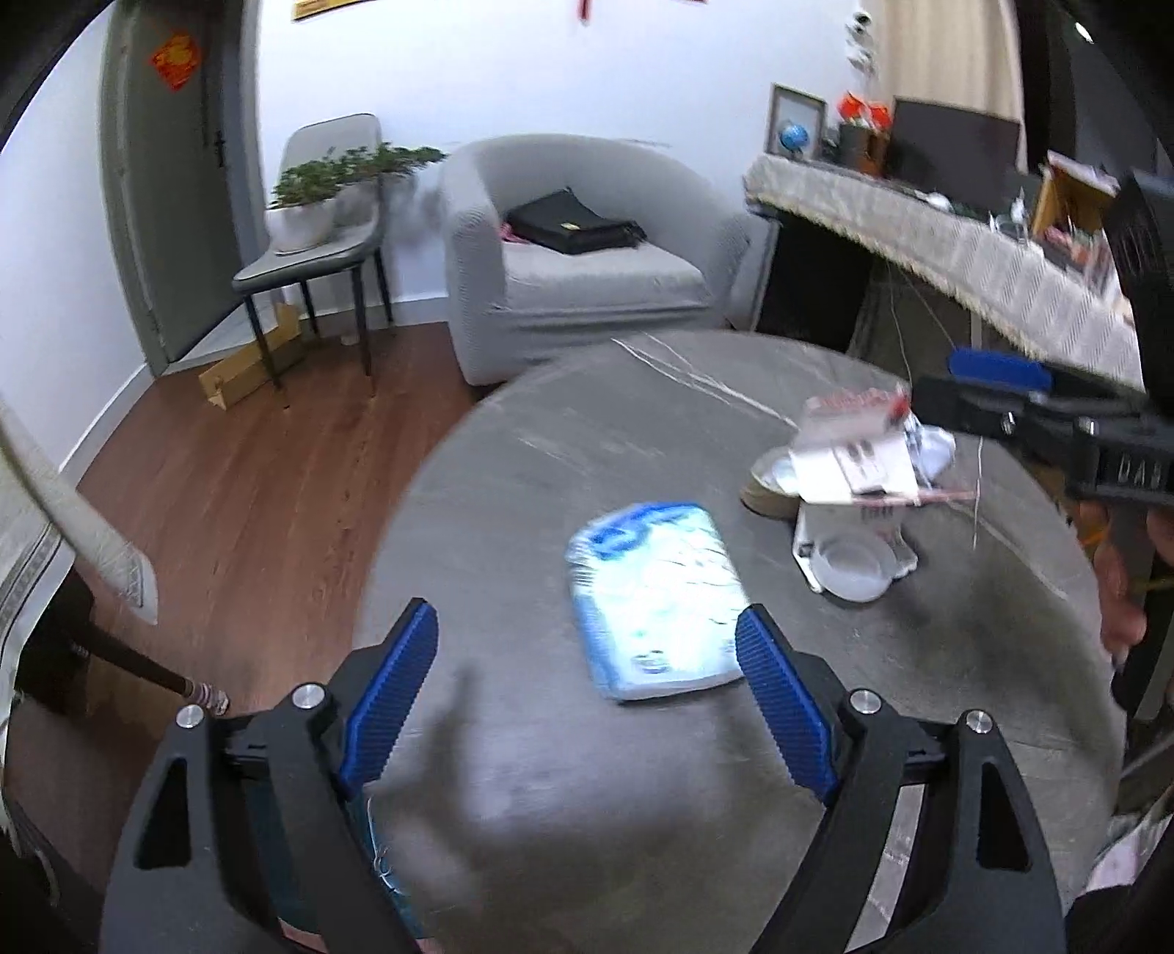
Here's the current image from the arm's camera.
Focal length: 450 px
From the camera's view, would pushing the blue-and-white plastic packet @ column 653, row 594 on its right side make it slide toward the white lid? no
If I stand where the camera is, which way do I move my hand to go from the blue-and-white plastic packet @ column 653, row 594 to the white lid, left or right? right
